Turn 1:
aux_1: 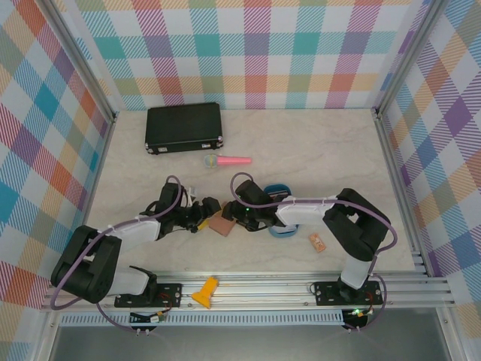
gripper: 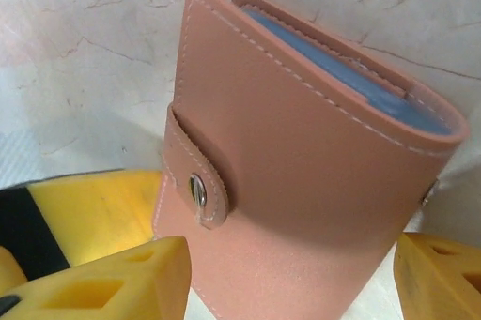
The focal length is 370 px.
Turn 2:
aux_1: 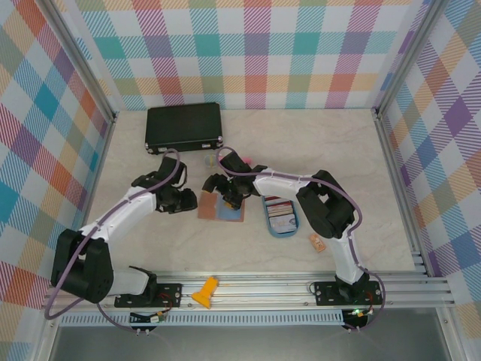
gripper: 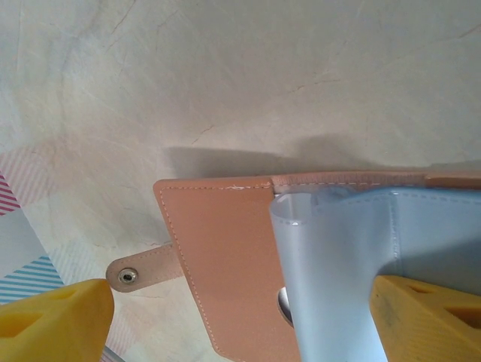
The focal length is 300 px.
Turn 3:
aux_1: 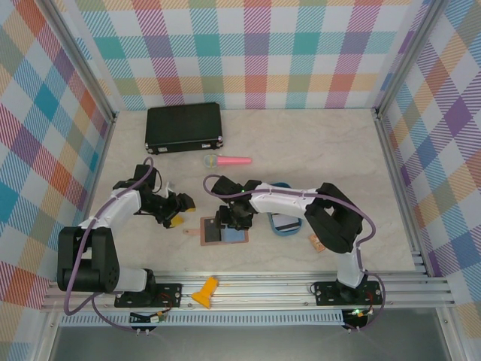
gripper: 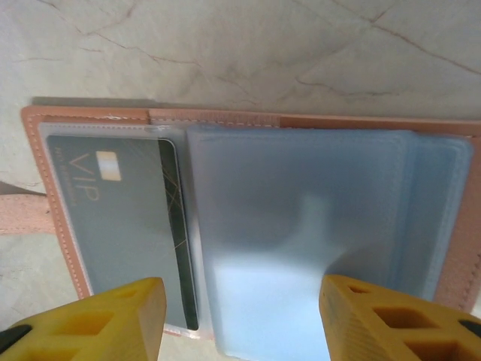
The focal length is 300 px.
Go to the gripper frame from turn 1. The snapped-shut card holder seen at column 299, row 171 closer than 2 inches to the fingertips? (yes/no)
yes
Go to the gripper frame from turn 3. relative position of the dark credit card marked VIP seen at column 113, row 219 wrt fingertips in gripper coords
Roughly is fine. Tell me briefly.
2 inches to the left, 0 inches up and 1 inch forward, gripper frame.
